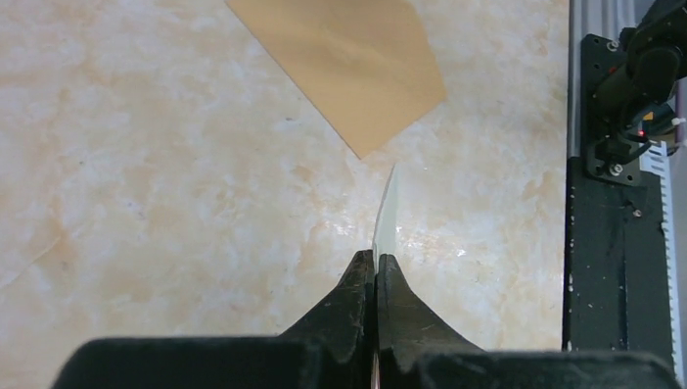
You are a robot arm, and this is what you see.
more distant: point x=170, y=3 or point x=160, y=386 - point x=170, y=3
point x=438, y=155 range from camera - 432 mm
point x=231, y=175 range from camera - 390 mm
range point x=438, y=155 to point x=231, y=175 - 205 mm
